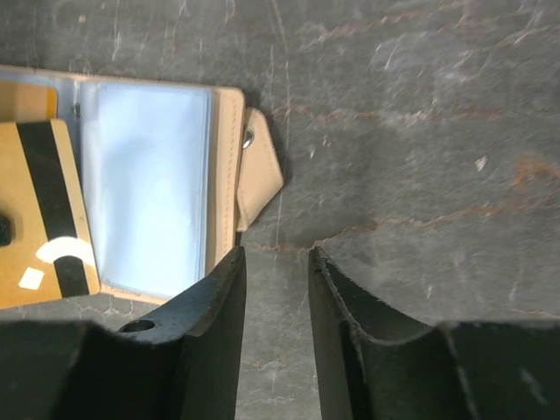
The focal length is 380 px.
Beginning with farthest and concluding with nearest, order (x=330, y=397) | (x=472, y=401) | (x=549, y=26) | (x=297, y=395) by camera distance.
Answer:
(x=297, y=395) → (x=549, y=26) → (x=330, y=397) → (x=472, y=401)

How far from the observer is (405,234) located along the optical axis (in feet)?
0.555

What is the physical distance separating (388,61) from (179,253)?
12.3 centimetres

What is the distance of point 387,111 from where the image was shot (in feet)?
0.534

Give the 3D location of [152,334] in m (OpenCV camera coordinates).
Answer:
(-0.023, 0.022, 0.067)

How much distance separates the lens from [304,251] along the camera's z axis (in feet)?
0.575

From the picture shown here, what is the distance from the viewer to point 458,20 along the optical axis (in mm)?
155

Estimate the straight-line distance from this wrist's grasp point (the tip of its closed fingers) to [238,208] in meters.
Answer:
0.032

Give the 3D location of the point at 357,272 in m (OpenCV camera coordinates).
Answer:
(0.036, 0.029, 0.174)

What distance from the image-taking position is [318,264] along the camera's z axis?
0.399ft

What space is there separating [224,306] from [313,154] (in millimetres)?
98

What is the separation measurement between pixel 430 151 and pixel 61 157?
0.163 metres

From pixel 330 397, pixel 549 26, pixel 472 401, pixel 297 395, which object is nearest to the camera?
pixel 472 401

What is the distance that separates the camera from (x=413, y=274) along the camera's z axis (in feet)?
0.562

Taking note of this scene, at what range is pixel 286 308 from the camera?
18.0cm

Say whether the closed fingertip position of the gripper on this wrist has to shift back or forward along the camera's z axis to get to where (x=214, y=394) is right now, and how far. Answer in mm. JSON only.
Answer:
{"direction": "back", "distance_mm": 77}

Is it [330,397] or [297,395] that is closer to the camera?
[330,397]

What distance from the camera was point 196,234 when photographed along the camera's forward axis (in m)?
0.167

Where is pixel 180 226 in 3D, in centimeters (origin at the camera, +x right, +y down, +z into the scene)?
(-4.4, 0.7, 16.7)

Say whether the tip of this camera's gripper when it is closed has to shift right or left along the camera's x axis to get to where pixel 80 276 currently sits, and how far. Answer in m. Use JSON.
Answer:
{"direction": "left", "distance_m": 0.094}

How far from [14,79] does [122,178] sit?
71 mm

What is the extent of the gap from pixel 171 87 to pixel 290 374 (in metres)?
0.144

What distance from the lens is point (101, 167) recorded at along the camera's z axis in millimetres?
168

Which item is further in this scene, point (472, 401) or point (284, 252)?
point (284, 252)

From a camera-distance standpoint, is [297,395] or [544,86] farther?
[297,395]

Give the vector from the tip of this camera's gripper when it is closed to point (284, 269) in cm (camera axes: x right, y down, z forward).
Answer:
(0.4, 1.0, 2.8)

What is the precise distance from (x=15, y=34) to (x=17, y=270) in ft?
0.362
